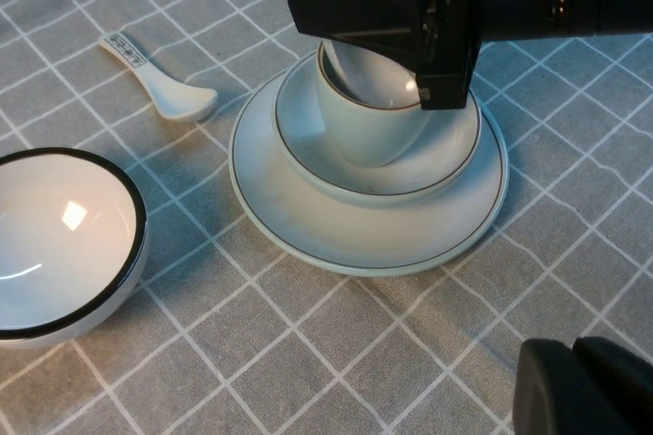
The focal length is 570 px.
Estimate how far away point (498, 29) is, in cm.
25.6
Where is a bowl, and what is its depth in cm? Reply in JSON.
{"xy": [40, 242], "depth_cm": 32.6}
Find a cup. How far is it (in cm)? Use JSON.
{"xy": [372, 131], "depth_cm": 32.3}
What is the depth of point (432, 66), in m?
0.26
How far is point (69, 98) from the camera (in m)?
0.41
